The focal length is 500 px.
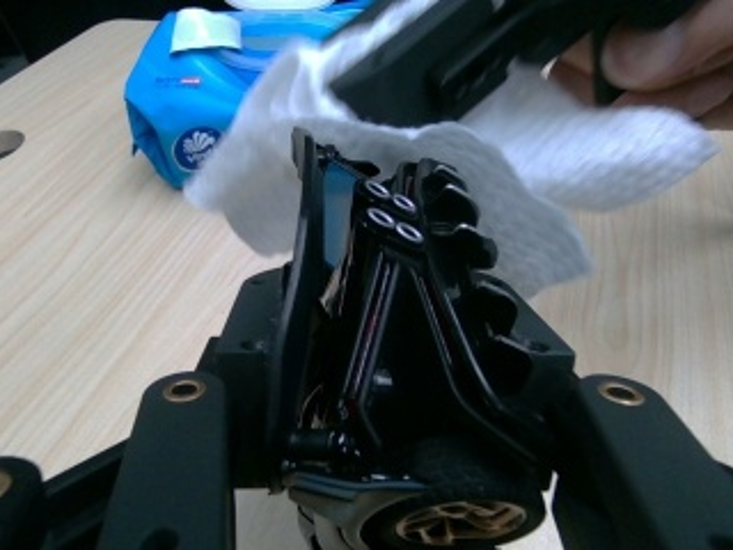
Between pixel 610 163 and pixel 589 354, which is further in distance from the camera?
pixel 589 354

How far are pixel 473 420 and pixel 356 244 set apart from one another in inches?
1.26

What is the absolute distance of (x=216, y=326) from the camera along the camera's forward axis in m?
0.244

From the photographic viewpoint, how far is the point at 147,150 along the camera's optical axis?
0.967 feet

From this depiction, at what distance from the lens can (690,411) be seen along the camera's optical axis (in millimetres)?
210

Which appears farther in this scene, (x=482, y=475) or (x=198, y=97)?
(x=198, y=97)

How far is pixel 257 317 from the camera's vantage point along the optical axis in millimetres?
84

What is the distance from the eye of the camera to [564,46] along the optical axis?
108mm

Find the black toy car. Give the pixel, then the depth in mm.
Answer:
(392, 299), 77 mm

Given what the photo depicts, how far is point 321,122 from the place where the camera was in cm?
9.3

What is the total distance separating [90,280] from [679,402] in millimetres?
291

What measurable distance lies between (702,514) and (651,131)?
8.5 centimetres

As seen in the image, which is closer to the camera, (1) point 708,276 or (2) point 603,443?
(2) point 603,443

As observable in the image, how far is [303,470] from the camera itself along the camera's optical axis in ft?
0.238

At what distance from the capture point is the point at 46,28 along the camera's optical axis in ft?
3.311

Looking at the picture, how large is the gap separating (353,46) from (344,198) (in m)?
0.040

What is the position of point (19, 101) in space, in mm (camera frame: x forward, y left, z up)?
(415, 308, 154)

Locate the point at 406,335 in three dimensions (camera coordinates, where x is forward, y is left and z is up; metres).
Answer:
(0.079, -0.006, -0.010)
